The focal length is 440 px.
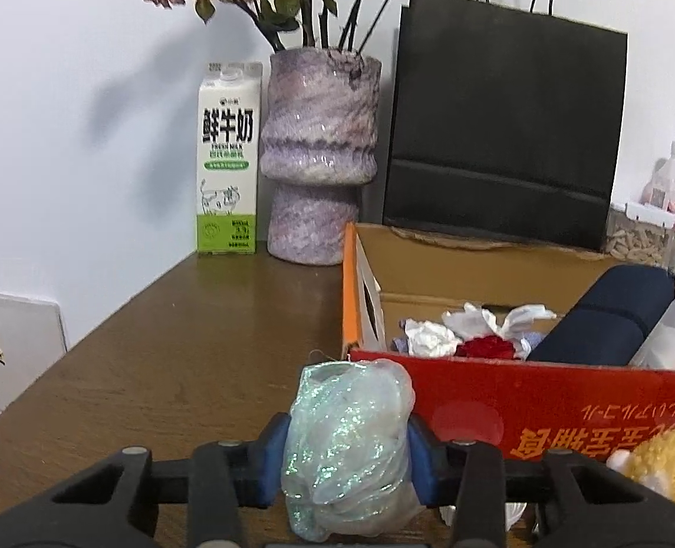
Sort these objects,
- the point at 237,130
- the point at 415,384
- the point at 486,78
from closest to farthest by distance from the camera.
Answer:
1. the point at 415,384
2. the point at 486,78
3. the point at 237,130

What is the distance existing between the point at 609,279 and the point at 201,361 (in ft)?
1.04

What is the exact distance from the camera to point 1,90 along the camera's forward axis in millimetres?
593

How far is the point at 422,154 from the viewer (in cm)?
45.6

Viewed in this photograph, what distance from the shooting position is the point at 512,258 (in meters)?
0.40

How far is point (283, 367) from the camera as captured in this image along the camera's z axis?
0.980ft

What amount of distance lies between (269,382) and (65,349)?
0.69m

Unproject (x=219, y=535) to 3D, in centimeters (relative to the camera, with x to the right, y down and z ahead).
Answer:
(-2.0, 4.2, 6.0)

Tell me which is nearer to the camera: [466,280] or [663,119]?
[466,280]

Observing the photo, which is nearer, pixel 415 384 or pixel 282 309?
pixel 415 384

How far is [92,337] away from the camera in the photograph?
0.32 metres

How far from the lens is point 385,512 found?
4.56 inches

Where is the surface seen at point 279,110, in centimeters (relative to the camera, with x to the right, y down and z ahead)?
(-6.4, -17.9, 45.5)

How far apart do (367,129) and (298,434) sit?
15.77 inches

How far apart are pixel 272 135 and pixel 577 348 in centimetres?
36.9

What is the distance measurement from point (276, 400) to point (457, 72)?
1.239 feet

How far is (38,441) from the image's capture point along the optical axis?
0.20 meters

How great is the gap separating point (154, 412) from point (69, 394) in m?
0.07

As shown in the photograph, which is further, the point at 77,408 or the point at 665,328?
the point at 665,328

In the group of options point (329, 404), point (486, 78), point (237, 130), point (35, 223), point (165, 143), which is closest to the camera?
point (329, 404)

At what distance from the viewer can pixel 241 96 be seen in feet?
1.56

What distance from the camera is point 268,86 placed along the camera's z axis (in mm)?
467

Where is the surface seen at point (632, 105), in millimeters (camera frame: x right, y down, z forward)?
(416, -253, 494)
